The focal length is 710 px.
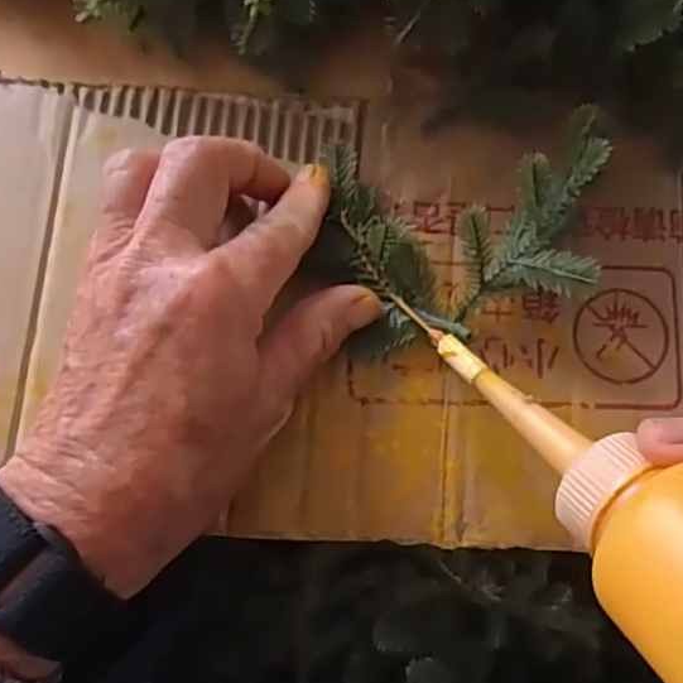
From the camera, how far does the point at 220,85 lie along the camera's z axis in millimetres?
296

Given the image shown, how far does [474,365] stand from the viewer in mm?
219

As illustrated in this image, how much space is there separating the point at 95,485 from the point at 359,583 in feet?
0.620

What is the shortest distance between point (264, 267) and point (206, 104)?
106 millimetres

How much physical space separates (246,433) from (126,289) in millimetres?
54

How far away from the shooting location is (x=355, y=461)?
0.250m

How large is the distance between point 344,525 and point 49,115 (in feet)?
0.645

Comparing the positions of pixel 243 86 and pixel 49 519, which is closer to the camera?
pixel 49 519

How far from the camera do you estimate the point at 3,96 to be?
298mm

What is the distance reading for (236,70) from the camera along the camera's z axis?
29.6 cm

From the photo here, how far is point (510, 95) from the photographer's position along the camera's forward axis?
0.273m

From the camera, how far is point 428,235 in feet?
0.881

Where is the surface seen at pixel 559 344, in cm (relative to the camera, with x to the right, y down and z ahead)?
(8.1, 0.1, 25.4)

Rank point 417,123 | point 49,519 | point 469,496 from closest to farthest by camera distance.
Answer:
1. point 49,519
2. point 469,496
3. point 417,123

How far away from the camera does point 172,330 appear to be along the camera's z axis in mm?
203

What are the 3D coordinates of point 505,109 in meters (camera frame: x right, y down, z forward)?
(0.064, -0.090, 0.273)

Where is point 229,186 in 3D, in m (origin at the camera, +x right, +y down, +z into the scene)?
(-0.037, -0.051, 0.242)

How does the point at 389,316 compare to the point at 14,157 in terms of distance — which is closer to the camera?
the point at 389,316

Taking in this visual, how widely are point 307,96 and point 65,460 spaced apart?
16.9 centimetres

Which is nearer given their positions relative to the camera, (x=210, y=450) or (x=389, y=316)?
(x=210, y=450)

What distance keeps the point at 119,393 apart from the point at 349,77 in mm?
161

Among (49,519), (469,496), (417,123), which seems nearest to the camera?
(49,519)

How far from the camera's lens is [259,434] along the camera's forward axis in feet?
0.735
